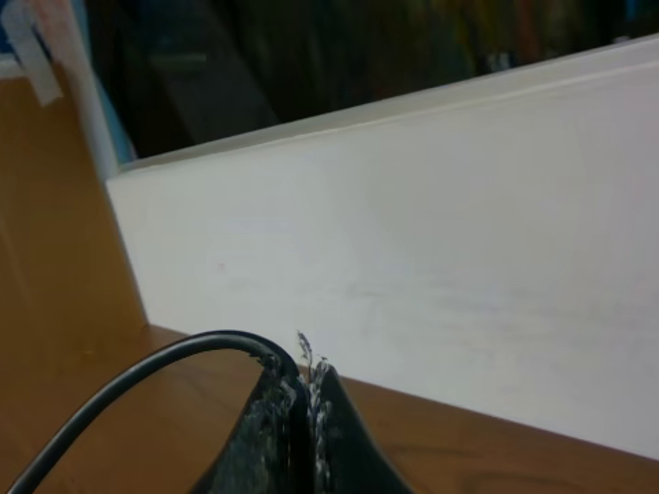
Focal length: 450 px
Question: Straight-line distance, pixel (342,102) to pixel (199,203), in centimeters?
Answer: 97.4 cm

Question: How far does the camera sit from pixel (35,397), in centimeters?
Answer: 76.5 cm

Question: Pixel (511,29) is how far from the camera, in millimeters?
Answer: 2824 mm

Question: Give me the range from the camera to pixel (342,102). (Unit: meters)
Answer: 1.590 m

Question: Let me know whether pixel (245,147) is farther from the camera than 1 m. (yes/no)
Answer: no

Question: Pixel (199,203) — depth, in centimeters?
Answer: 76.4 cm

